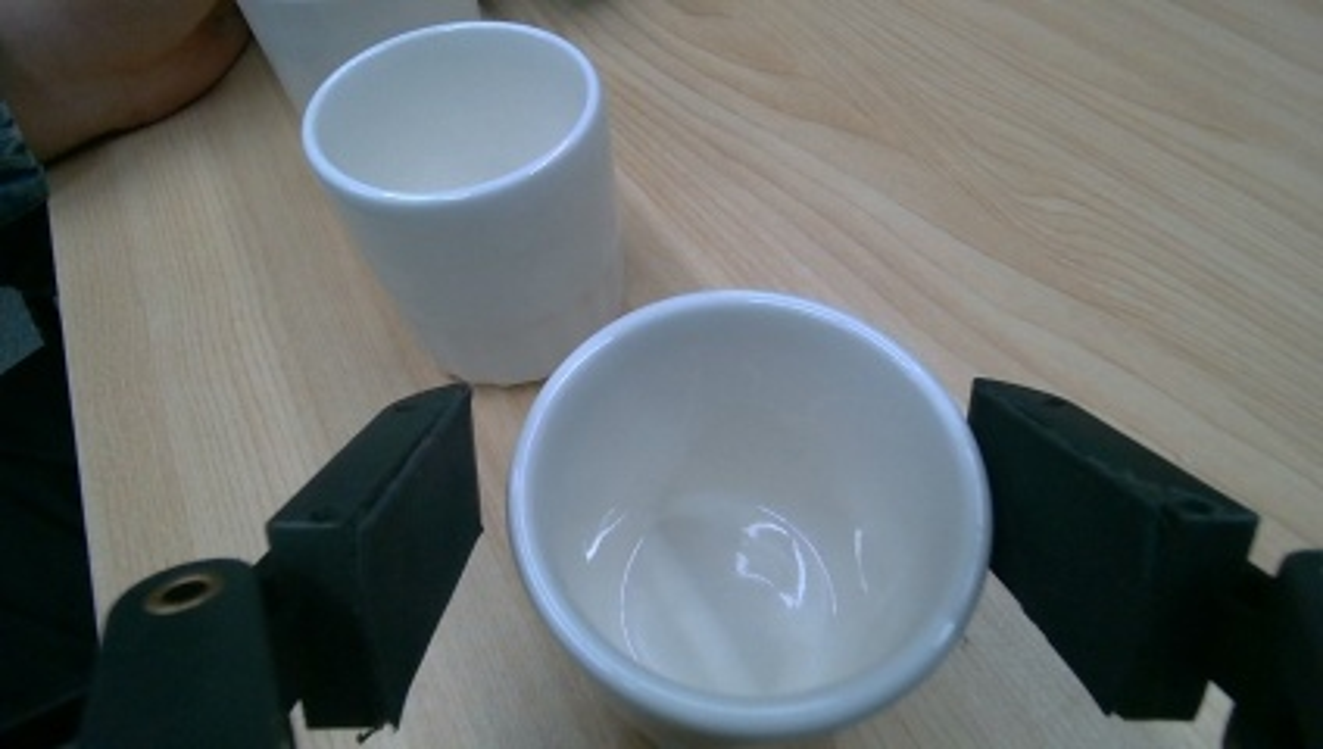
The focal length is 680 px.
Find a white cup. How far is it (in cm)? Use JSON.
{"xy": [750, 516], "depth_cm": 13.8}
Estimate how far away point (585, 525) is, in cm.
11.7
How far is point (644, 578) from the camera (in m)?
0.14
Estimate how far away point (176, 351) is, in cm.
19.4
